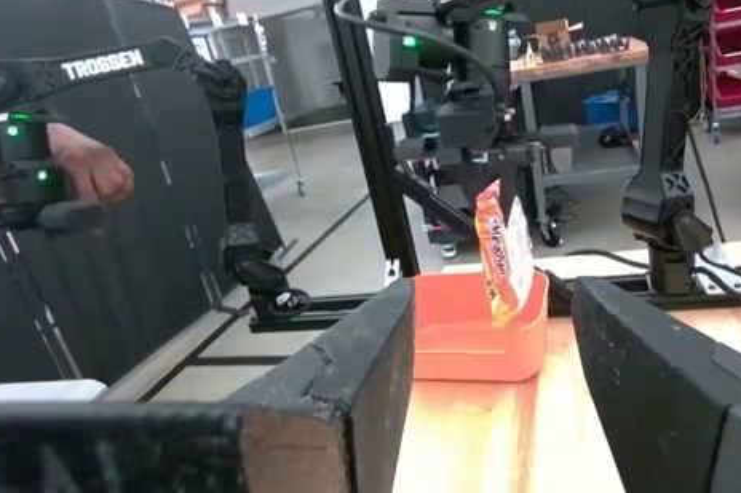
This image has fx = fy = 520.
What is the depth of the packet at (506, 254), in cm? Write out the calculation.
Actual span: about 13.0 cm
Edges: (494, 182), (516, 313)
Apparent span = sqrt((516 - 494)^2 + (313 - 182)^2) = 133 px
Depth = focal length * actual span / apparent span = 520 * 13.0 / 133 = 50.8 cm
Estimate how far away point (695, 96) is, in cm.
61.4
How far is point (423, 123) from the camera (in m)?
0.505
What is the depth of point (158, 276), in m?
2.680
